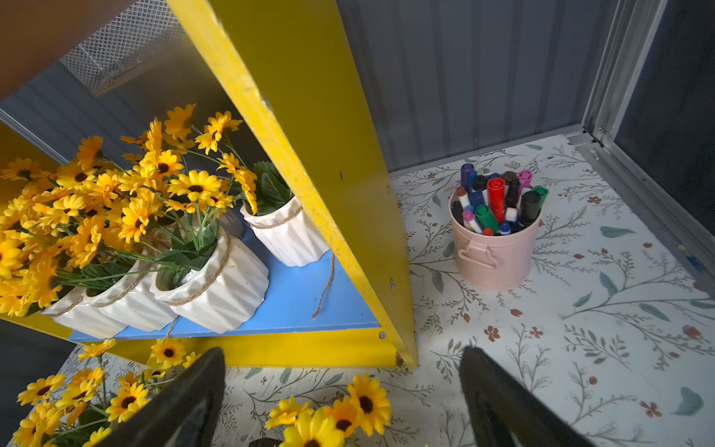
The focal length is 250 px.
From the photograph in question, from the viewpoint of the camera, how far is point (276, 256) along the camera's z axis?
0.979 ft

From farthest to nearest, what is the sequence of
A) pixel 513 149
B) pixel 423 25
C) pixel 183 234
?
pixel 513 149 > pixel 423 25 > pixel 183 234

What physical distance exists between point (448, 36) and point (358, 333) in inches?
18.13

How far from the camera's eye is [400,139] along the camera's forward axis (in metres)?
0.54

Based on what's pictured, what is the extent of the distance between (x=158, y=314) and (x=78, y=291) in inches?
3.96

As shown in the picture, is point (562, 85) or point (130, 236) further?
point (562, 85)

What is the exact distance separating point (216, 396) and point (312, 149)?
0.10m

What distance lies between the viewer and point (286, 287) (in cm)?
29.0

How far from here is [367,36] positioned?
42.0cm

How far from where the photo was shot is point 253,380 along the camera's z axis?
0.39 meters

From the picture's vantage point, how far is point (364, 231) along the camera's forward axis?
0.608ft

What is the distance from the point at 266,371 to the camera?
394 millimetres

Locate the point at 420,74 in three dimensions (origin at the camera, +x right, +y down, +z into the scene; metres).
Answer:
(0.132, -0.243, 0.450)

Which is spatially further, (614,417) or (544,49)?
(544,49)

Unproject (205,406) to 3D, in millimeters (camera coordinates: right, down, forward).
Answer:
(-47, 58, 83)

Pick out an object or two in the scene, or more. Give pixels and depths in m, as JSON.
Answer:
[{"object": "yellow panel", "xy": [309, 155], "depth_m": 0.117}, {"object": "blue board", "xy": [302, 306], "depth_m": 0.267}, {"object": "pen cup", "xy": [495, 251], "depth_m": 0.281}]

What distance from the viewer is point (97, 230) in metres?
0.23

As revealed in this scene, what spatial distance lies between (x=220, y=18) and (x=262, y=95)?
22 millimetres
